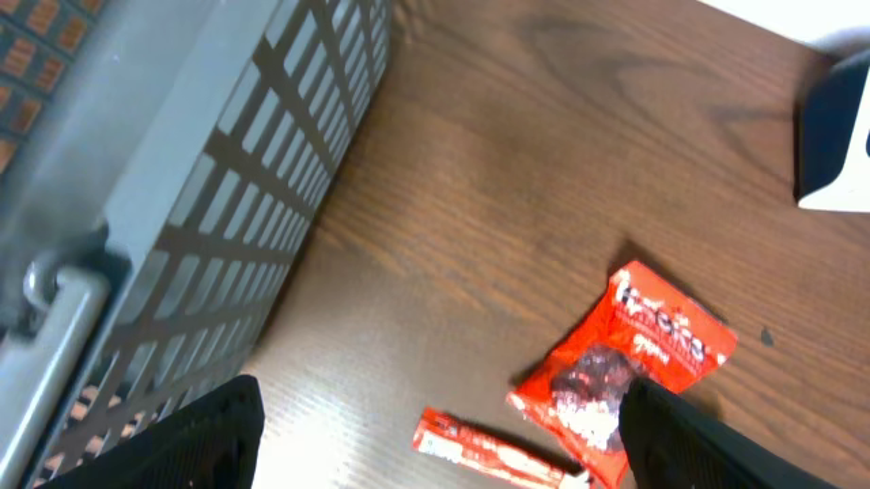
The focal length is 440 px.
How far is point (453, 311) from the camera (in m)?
0.38
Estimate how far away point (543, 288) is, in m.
0.38
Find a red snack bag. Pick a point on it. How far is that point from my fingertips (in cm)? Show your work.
Where the fingertips would meet: at (434, 401), depth ~ 9.5 cm
Red snack bag: at (647, 334), depth ~ 34.8 cm
Ahead = object depth - fingertip depth = 34.8 - 9.5 = 25.3 cm
Right of the fingertips ~ 16.6 cm
Down from the fingertips ~ 3.7 cm
Total distance = sqrt(ahead**2 + right**2 + down**2) = sqrt(25.3**2 + 16.6**2 + 3.7**2) = 30.5 cm
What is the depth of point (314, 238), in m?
0.38
